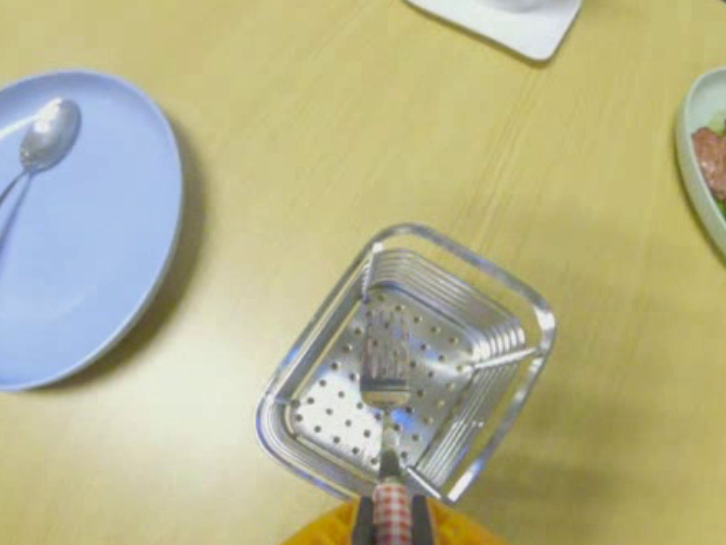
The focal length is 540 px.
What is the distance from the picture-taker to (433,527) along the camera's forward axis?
11.5cm

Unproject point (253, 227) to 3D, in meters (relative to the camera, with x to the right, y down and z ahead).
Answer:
(-0.063, -0.030, 0.307)

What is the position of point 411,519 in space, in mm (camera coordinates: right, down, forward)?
(11, 70, 122)

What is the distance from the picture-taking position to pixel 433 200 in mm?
317

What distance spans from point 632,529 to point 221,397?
25.8 centimetres

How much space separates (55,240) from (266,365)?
0.158 meters

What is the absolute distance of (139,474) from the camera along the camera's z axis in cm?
26.2

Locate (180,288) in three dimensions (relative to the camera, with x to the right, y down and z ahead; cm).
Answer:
(-10.3, 0.9, 29.4)

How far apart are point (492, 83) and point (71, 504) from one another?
16.06 inches

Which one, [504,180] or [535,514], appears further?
[504,180]

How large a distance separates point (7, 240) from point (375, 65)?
0.275 metres

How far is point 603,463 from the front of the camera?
27.3cm

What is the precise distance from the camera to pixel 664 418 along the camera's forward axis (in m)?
0.282

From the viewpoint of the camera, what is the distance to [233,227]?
30.6 centimetres

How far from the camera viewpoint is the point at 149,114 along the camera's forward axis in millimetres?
297

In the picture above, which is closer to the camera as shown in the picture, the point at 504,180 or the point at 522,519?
the point at 522,519

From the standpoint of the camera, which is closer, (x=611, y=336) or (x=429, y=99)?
(x=611, y=336)

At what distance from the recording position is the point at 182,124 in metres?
0.325

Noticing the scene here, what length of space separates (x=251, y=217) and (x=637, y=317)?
243 millimetres

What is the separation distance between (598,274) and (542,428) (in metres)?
0.112

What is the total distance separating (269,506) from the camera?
0.261m
